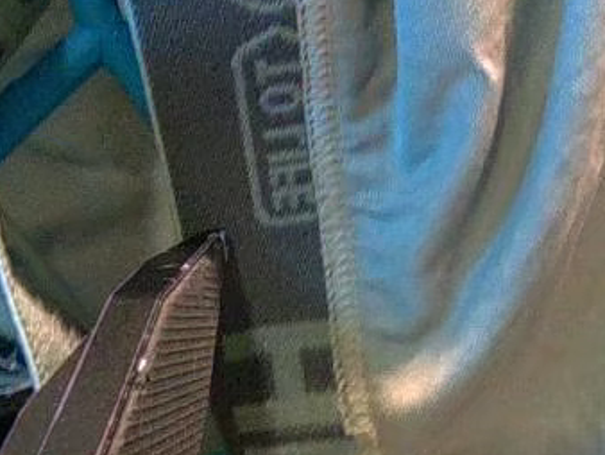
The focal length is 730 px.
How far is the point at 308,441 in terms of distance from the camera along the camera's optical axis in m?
0.123

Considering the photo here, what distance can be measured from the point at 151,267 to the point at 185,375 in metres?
0.017

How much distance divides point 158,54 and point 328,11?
24 mm

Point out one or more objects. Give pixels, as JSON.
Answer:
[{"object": "cloth", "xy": [527, 38]}]

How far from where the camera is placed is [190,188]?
0.347ft

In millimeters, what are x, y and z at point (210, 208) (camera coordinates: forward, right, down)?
(109, -13, -3)

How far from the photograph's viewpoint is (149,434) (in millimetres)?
82

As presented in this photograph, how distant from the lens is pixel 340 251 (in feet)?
0.381

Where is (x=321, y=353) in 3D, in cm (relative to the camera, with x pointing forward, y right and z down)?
(11.7, 0.3, 2.0)

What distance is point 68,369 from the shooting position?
84 millimetres

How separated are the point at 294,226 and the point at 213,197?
1.3 cm

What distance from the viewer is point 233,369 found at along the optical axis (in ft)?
0.381

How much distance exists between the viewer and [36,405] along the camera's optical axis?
0.081m

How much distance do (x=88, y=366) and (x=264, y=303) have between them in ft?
0.117

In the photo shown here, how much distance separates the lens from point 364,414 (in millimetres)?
119
